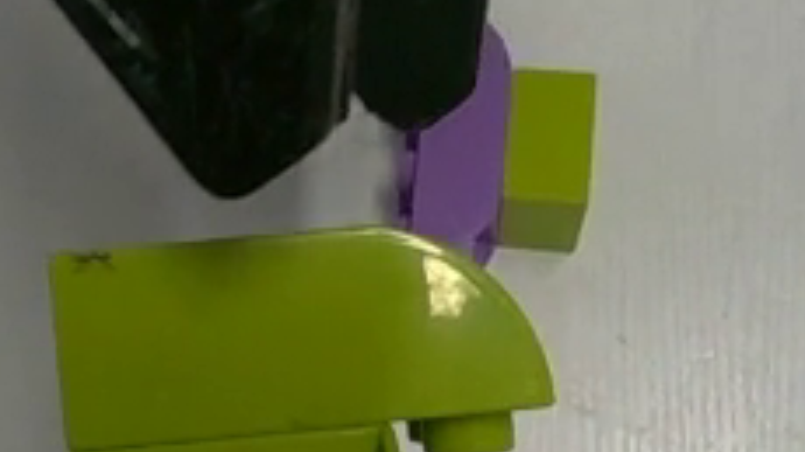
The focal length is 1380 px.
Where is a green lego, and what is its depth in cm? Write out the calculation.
Pixel: (554, 103)
Endpoints: (539, 251), (557, 73)
Apparent span = √((557 − 539)² + (251 − 73)²) = 179 px
Actual span ≈ 4.1 cm
Distance = focal length × actual span ÷ apparent span = 1380 × 4.1 ÷ 179 = 31.6 cm
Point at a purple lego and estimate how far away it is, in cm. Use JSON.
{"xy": [453, 162], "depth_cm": 30.3}
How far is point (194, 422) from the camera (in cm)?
13.0
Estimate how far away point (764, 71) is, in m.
0.337
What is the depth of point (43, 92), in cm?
35.2
